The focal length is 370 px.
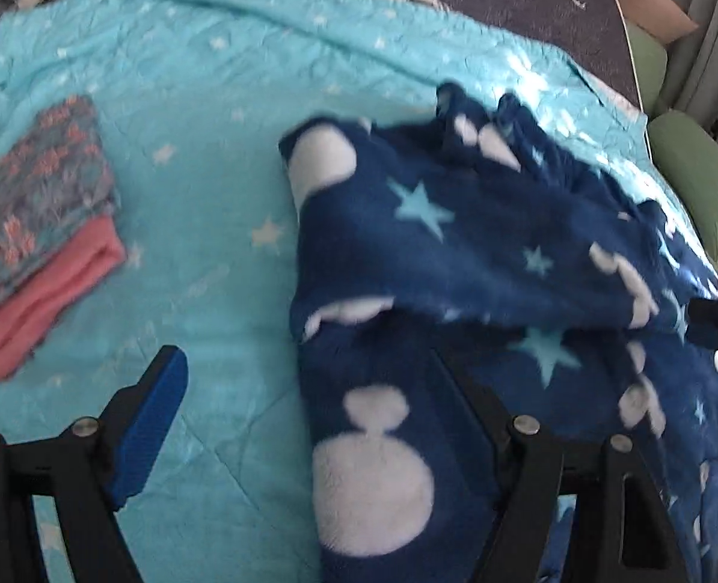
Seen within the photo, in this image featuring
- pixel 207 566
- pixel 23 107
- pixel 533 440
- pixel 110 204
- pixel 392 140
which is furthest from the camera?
pixel 23 107

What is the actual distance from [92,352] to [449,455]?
0.20 metres

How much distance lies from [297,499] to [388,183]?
0.576 ft

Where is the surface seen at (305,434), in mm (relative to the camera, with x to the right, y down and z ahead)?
(-22, 64, 157)

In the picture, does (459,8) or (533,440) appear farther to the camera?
(459,8)

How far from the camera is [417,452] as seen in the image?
150mm

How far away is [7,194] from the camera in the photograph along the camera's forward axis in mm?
203

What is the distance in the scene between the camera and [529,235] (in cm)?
21.4

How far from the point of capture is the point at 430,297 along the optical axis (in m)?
0.17

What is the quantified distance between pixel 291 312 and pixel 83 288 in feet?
0.51

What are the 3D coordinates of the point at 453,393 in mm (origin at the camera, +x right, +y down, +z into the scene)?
(26, 28, 96)

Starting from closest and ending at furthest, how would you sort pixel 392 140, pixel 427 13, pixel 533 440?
pixel 533 440, pixel 392 140, pixel 427 13

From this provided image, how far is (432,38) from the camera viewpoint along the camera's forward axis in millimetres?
537

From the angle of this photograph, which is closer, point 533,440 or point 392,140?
point 533,440

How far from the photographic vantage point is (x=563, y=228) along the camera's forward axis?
0.734ft

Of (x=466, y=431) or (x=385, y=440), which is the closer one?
(x=466, y=431)

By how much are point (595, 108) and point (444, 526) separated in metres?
0.94

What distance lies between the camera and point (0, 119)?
31.4cm

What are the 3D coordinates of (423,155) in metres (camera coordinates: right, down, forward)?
(0.052, -0.102, 0.268)

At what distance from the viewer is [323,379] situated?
160 mm

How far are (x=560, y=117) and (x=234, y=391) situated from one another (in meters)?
0.79

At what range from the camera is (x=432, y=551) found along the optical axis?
12.6cm

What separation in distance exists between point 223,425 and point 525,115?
1.205 feet
